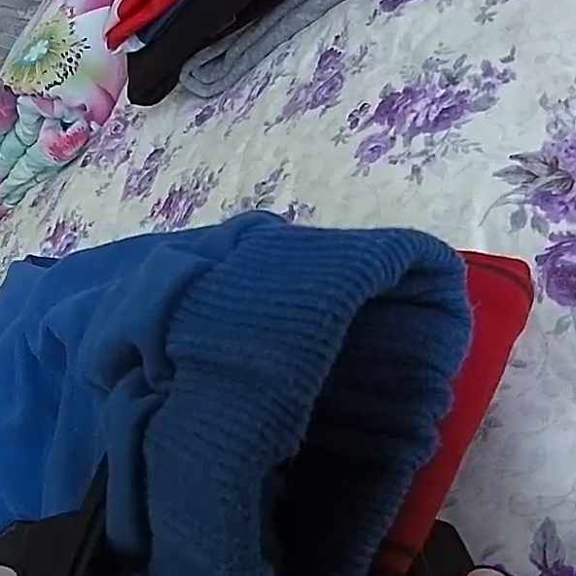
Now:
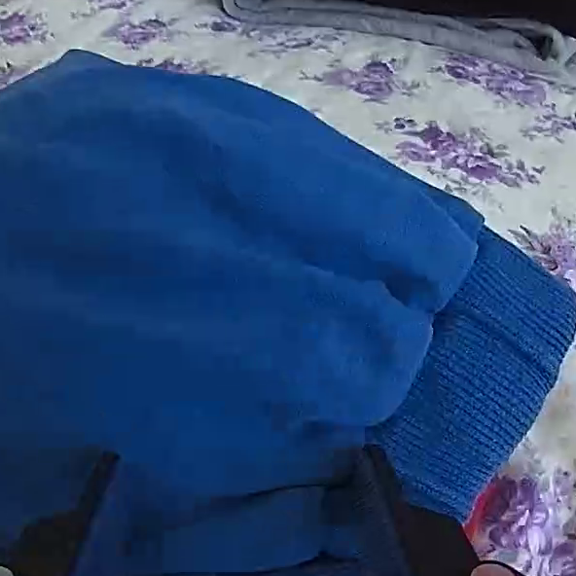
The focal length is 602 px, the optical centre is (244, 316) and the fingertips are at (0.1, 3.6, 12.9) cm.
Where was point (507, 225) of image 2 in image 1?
[493, 168]
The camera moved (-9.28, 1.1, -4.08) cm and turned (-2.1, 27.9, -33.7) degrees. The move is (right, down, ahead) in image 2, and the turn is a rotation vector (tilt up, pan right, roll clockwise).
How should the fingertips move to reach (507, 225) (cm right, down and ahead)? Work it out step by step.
Match in image 1: (493, 168)
Lens distortion: significant, but it mostly cancels in the depth
Without the rotation = (493, 168) rotated by (2.1, -27.9, 33.7) degrees = (245, 229)
Parallax in x = 245 - 507 = -262 px
Pixels from centre = 245 - 244 = 1 px
Depth = (focal length · move right - pixels from centre · move ahead) / parallax = (602 · (-9.28) - 1 · (-4.08)) / (-262) = (-5586.56 - (-4.08)) / (-262) = -5582.48 / (-262) = 21.3 cm
Right of the camera ≈ 10.1 cm
Down from the camera ≈ -3.5 cm
Offset = (right, down, depth) - fingertips = (10.1, -3.5, 21.3) - (0.1, 3.6, 12.9) = (10.0, -7.1, 8.4) cm
Is that point where the fingertips would close? no
